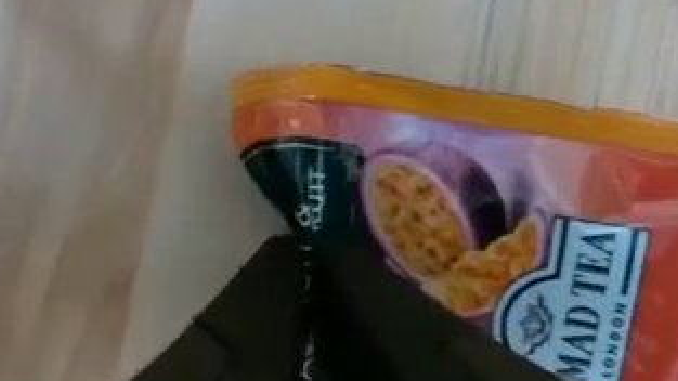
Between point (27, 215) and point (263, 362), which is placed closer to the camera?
point (263, 362)

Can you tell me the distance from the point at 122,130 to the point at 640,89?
0.246 feet

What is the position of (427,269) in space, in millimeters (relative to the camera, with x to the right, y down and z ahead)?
(11, 10, 96)

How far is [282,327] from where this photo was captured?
7.5cm

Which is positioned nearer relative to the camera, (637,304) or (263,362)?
(263,362)

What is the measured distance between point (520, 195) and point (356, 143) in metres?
0.023

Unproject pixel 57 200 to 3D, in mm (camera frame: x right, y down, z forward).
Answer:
(-38, 1, 90)

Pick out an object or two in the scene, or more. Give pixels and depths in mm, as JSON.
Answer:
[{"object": "orange tea packet", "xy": [501, 237], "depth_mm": 97}]

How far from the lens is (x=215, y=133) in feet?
0.309

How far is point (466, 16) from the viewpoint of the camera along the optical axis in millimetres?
100

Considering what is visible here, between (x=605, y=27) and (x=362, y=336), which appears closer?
(x=362, y=336)

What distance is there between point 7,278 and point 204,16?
4.4 centimetres

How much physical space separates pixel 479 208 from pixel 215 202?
0.035 meters

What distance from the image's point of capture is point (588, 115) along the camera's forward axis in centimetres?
9.9

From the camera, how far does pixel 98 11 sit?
88 mm

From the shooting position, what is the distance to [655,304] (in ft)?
0.346

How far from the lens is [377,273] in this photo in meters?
0.091

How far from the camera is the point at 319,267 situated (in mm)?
94
